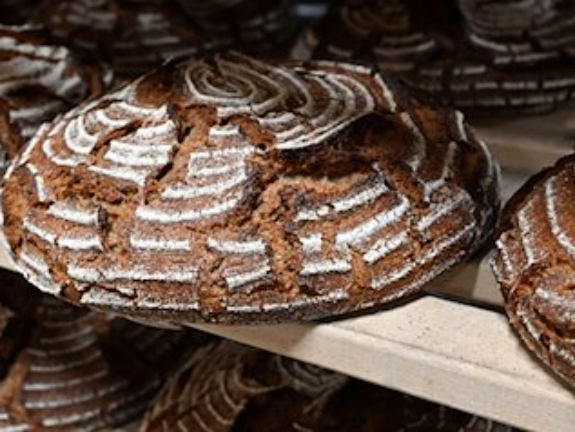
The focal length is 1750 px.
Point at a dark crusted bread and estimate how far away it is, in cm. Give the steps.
Location: (247, 195)
Edge pixels: (0, 206), (494, 180)
Size in the image = √((494 - 0)² + (206 - 180)²) = 495 px
Real size ≈ 26.0 cm
Distance = focal length × real size / size in the image = 1750 × 26.0 / 495 = 91.9 cm
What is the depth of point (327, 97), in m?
0.971
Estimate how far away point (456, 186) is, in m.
0.940
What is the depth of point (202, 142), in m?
0.937
